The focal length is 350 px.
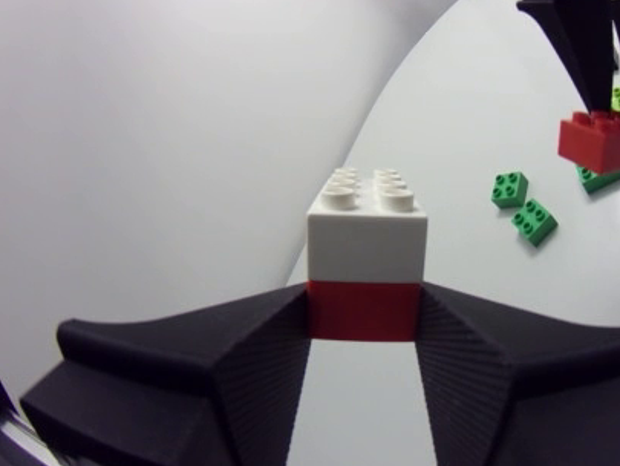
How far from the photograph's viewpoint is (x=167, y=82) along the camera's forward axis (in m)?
0.595

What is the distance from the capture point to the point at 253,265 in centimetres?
68.3

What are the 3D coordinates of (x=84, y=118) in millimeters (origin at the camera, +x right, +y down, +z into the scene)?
(-428, -193, 523)

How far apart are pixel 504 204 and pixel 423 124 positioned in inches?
10.82

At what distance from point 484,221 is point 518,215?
0.199ft

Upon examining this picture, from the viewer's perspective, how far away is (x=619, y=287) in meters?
0.182

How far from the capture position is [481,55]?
1.592 ft

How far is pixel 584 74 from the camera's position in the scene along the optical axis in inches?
4.62

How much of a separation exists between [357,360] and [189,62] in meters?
0.614

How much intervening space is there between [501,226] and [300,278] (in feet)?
1.333

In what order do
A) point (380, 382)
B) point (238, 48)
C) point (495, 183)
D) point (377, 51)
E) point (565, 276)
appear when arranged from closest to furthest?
point (565, 276) < point (495, 183) < point (380, 382) < point (238, 48) < point (377, 51)

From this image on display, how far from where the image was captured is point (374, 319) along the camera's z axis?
0.324 feet

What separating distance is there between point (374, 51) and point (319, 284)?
0.874 metres

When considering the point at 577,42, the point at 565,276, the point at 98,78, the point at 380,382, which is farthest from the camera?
the point at 98,78

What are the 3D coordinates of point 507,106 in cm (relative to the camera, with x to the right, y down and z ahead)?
(25.7, -16.3, 38.1)

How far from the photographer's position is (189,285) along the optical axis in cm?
62.6

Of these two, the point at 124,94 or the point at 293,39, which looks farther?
the point at 293,39

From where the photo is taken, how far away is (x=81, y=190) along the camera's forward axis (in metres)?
0.529

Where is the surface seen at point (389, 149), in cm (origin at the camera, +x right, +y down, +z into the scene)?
(14.3, -15.0, 60.4)

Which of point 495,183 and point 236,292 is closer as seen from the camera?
point 495,183

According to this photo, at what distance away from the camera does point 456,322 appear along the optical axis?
0.065 m

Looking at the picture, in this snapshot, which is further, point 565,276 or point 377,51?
point 377,51

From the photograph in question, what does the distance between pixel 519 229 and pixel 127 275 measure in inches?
23.95
